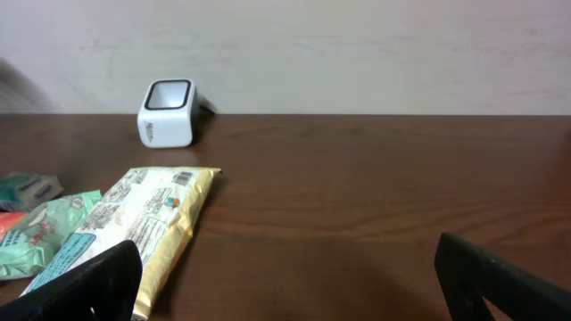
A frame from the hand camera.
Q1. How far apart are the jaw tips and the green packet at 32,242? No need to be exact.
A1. Approximately 30 centimeters.

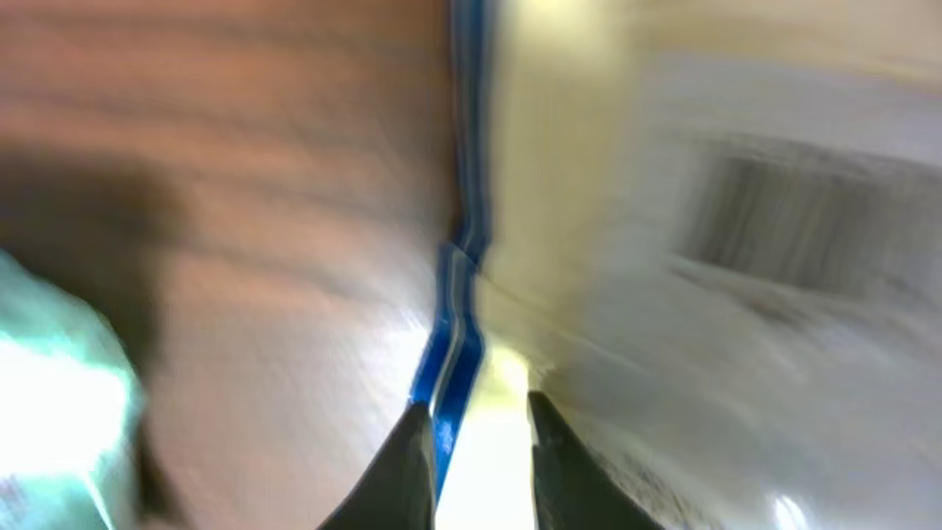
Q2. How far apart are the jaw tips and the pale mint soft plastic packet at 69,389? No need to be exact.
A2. Approximately 9 centimeters.

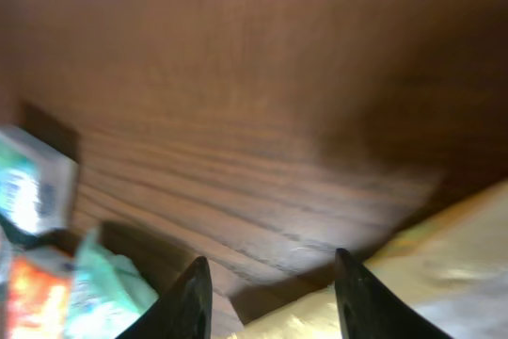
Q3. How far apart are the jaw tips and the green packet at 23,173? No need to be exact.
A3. Approximately 18 centimeters.

